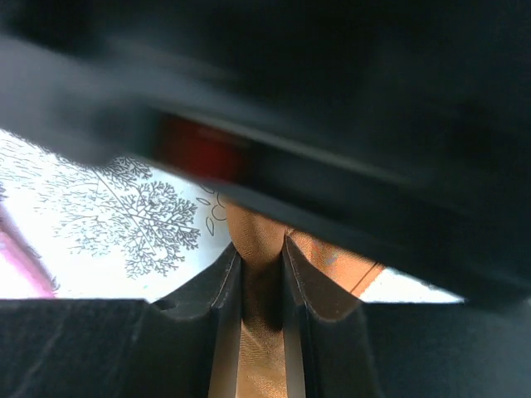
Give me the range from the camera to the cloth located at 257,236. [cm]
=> It's about 14 centimeters away.
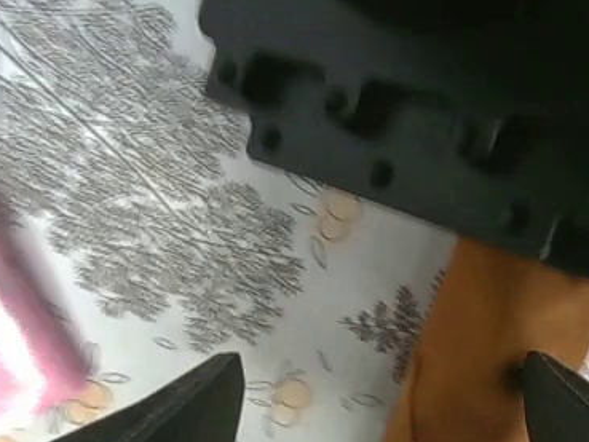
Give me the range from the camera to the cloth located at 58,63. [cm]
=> It's about 16 centimeters away.
